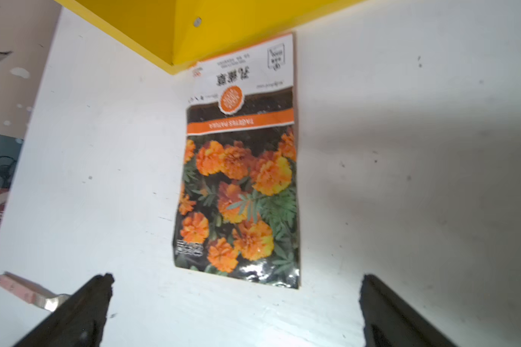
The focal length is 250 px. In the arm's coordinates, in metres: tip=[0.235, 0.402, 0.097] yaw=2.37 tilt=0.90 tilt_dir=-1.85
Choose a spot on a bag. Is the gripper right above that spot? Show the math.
Bag: at (236, 215)
Going straight down, the gripper lands at: (299, 262)
Offset right in the picture ~ -0.046 m
Offset up in the picture ~ 0.028 m
Picture right, in the arm's axes = (cos(yaw), sin(yaw)) = (cos(2.37), sin(2.37)) = (-0.717, 0.697)
Picture up, in the arm's axes = (-sin(yaw), cos(yaw)) = (-0.697, -0.717)
Move = offset right * picture right + offset up * picture up = -0.046 * (-0.717, 0.697) + 0.028 * (-0.697, -0.717) = (0.013, -0.052) m
Target = tip + move = (0.235, 0.402) + (0.013, -0.052) = (0.248, 0.350) m
Length of the move = sqrt(0.013**2 + (-0.052)**2) = 0.054 m
Lined up (within 0.02 m)? 0.054 >= 0.02, so no
